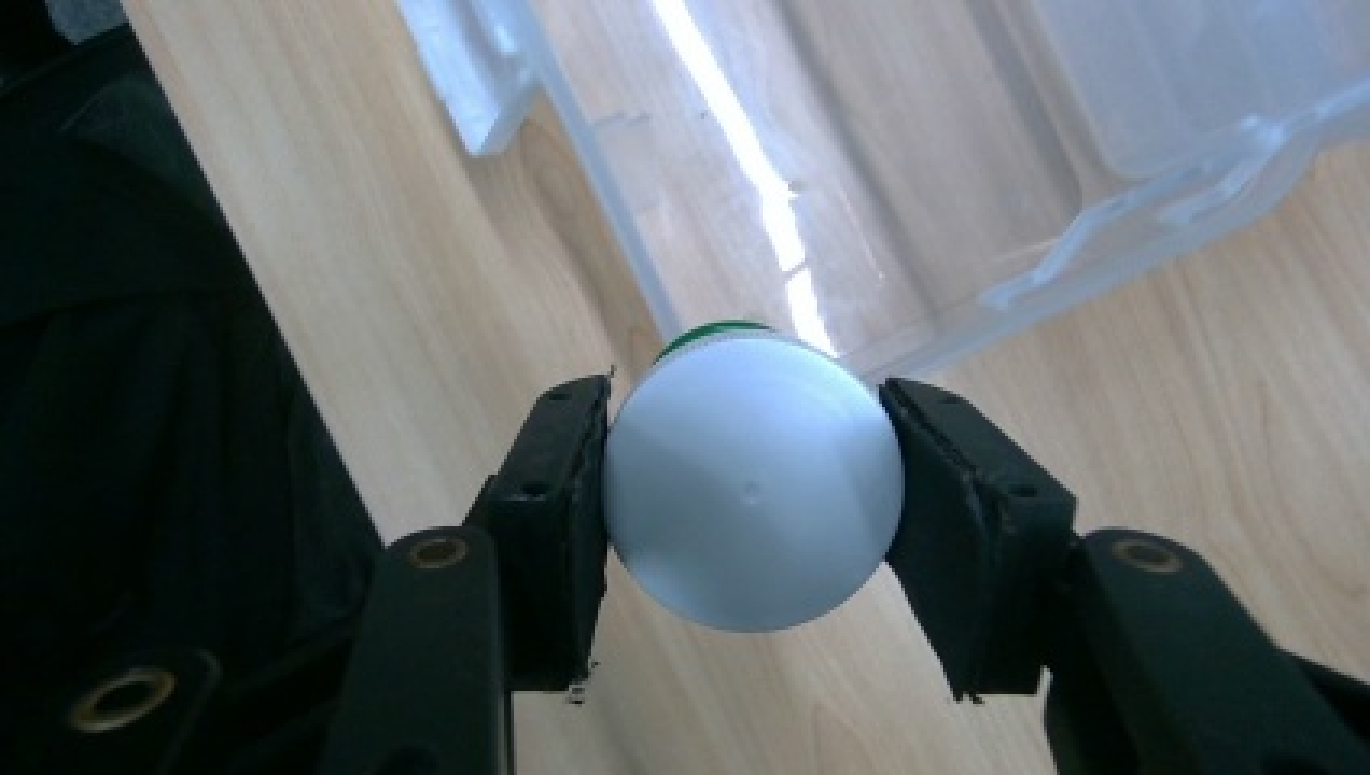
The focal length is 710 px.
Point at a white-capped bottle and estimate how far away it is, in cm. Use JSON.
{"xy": [751, 482], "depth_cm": 8.5}
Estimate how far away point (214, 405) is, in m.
0.344
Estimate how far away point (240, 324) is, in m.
0.355
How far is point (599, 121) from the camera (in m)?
0.292
